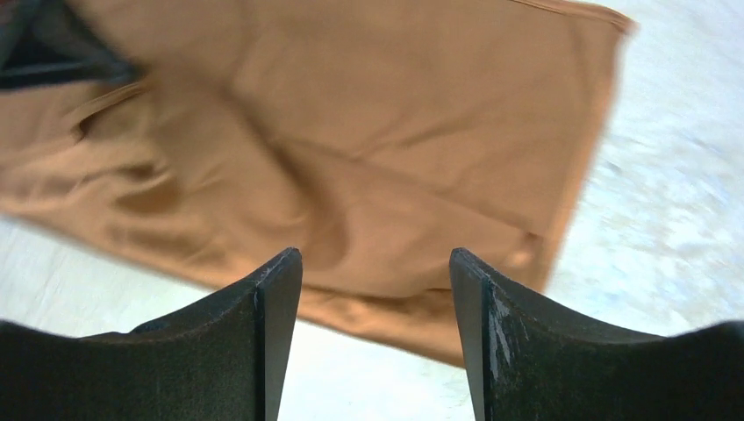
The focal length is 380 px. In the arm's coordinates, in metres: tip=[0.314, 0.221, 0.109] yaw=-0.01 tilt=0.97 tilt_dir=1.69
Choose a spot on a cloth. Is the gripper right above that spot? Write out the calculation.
Cloth: pixel (365, 132)
Where the gripper would land: (404, 249)
Offset right in the image: about -0.026 m
Offset up in the image: about 0.078 m
Image right, in the arm's axes = (cos(yaw), sin(yaw)) = (cos(-0.01), sin(-0.01)) = (1.000, -0.010)
Image up, in the arm's axes = (-sin(yaw), cos(yaw)) = (0.010, 1.000)
Move = offset right * image right + offset up * image up = -0.026 * (1.000, -0.010) + 0.078 * (0.010, 1.000) = (-0.025, 0.078) m
New position = tip + move = (0.314, 0.221) + (-0.025, 0.078) = (0.289, 0.299) m
Distance to move = sqrt((-0.025)^2 + 0.078^2) = 0.082 m
Lined up (within 0.02 m)? 0.082 >= 0.02, so no
